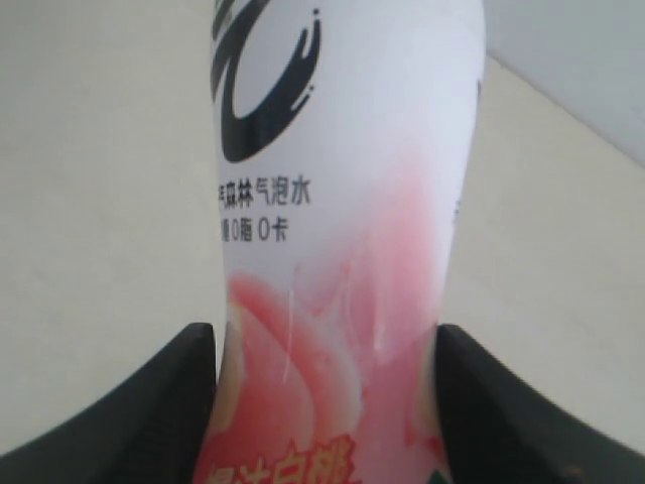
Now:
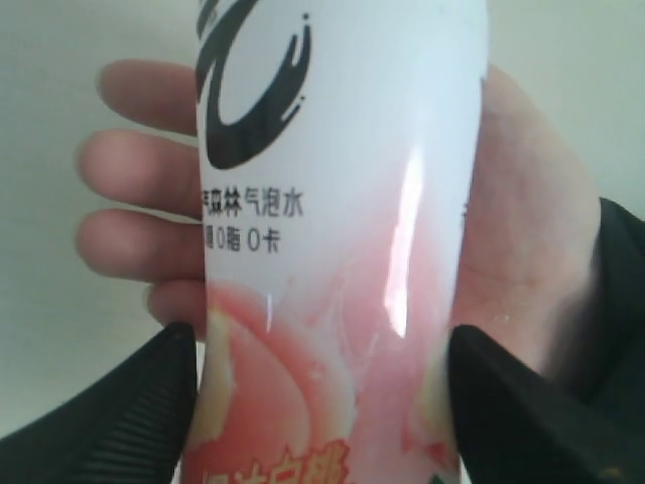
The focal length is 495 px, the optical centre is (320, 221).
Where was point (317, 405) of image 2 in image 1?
moved
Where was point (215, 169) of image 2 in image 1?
moved
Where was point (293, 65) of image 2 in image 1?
moved
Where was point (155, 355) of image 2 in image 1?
on the gripper
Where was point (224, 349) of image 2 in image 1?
moved
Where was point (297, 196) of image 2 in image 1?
moved
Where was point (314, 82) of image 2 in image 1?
moved
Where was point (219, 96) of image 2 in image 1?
moved
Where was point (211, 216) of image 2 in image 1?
moved
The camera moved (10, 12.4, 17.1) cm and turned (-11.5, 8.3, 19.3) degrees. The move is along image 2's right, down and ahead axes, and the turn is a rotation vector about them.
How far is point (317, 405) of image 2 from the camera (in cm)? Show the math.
Match in image 1: it moved, so can't triangulate
Depth by eye: about 8.6 cm
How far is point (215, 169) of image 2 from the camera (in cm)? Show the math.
Match in image 1: it moved, so can't triangulate
Depth by eye: about 9.3 cm
